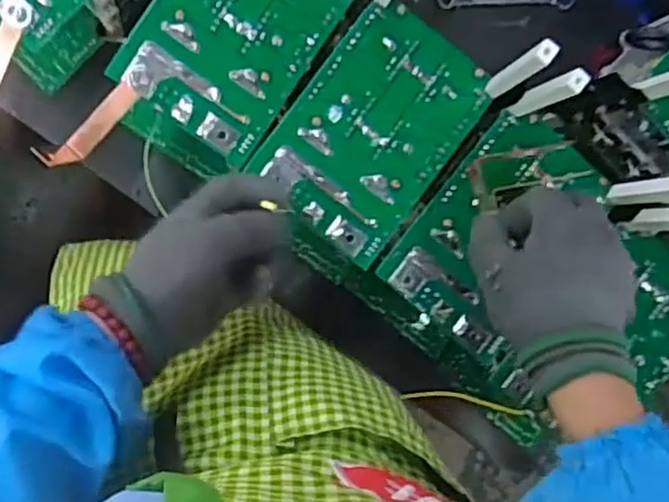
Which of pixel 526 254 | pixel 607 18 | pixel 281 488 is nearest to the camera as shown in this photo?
pixel 281 488

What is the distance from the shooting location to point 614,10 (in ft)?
2.025

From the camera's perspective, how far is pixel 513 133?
1.707 feet

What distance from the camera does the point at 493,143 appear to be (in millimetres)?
520

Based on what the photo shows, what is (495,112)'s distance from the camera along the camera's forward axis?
0.521 m

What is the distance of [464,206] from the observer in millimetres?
511

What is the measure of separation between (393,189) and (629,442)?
8.84 inches

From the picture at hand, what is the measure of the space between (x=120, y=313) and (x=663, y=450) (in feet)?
0.981

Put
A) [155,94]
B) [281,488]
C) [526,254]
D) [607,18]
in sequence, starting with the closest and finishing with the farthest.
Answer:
[281,488]
[526,254]
[155,94]
[607,18]

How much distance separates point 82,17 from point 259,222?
0.259 meters

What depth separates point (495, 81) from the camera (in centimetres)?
50.6

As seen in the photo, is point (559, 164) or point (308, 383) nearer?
point (308, 383)

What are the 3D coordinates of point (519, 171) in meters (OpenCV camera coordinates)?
(0.133, -0.057, 0.523)

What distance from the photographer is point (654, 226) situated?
507 mm

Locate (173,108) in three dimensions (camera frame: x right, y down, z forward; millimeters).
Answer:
(-113, -98, 477)

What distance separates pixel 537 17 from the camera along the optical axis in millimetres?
661

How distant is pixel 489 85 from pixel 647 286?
0.191 meters

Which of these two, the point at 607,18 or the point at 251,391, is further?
the point at 607,18

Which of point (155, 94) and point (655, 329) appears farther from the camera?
point (655, 329)

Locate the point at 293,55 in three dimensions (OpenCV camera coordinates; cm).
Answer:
(-3.1, -13.6, 49.1)

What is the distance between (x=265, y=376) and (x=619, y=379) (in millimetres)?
213

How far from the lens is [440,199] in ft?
1.685

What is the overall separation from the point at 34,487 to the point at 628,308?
34.5 cm
